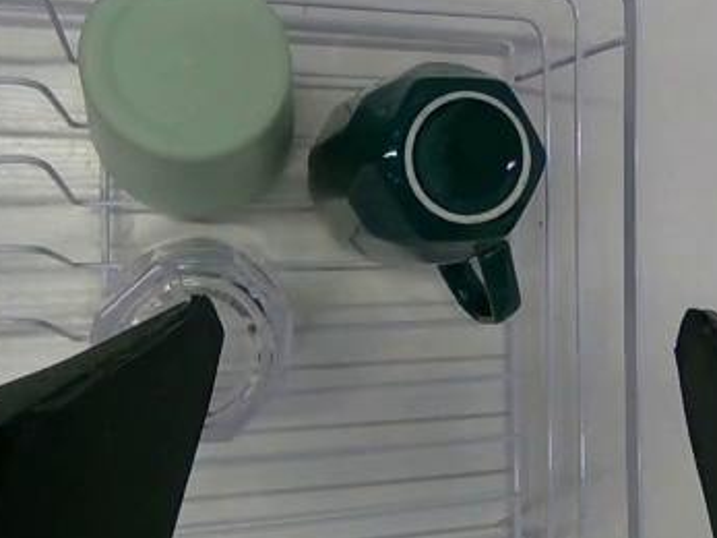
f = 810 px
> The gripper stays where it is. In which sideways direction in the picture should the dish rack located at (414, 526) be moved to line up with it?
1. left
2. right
2.
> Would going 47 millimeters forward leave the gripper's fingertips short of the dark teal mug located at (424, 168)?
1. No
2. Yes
2.
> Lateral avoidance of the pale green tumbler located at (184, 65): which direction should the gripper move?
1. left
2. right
2.
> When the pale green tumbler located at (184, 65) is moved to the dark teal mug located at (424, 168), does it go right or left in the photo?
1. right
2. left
1.
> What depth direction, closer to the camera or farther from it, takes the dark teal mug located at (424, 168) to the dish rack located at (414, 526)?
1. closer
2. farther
2.
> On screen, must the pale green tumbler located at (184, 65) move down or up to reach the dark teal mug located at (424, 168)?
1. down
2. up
1.
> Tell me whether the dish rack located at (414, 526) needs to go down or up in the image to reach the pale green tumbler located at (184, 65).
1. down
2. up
2.
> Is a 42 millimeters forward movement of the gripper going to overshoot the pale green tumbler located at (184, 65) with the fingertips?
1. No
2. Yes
1.
